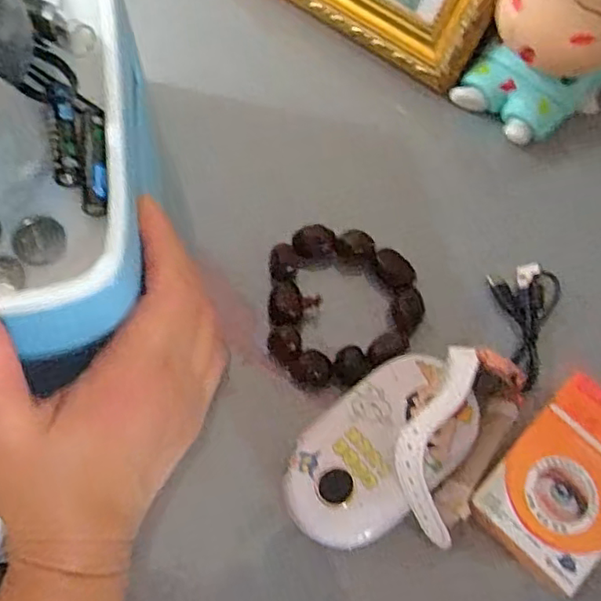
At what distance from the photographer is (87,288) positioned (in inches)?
8.00

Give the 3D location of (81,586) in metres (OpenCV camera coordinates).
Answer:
(-0.086, 0.112, 0.238)

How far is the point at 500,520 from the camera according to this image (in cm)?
26.7

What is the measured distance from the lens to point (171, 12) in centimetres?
39.5

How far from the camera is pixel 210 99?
373mm

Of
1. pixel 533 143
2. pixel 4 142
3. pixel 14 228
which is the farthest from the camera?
pixel 533 143

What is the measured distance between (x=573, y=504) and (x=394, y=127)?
0.745 ft

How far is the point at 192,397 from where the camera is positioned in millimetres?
264

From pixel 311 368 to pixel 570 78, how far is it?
0.704 feet

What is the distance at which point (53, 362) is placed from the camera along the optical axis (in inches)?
9.73

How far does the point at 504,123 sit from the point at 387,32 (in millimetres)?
91

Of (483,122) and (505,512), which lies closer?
(505,512)

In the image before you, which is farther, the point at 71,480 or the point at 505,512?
the point at 505,512

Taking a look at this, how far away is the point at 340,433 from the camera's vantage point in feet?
0.896

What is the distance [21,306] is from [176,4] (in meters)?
0.281

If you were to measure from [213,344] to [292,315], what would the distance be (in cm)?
4.7

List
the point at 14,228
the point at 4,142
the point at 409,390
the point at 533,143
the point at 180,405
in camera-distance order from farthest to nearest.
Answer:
the point at 533,143 > the point at 409,390 > the point at 180,405 > the point at 14,228 > the point at 4,142

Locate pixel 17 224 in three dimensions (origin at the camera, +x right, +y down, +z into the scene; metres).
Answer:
(-0.103, -0.028, 0.221)

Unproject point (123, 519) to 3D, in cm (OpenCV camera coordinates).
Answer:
(-7.3, 9.0, 25.0)

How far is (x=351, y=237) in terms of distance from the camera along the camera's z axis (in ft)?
1.061

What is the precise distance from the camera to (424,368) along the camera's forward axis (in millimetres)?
286

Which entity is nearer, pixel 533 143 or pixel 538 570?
pixel 538 570
